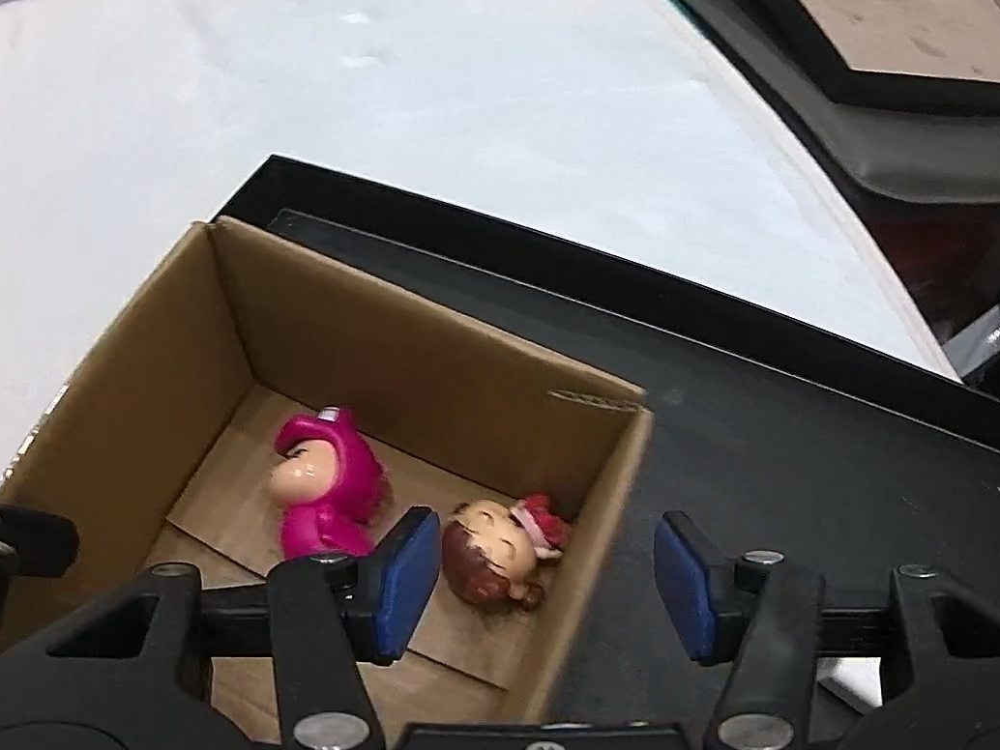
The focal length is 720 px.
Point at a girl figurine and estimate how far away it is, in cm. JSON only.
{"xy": [489, 544], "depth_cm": 23.1}
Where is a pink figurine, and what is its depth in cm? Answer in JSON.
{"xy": [329, 483], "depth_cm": 23.3}
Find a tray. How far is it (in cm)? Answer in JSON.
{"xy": [796, 440], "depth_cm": 31.2}
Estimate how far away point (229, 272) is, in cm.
22.8
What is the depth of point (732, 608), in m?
0.092
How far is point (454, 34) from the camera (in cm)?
47.6
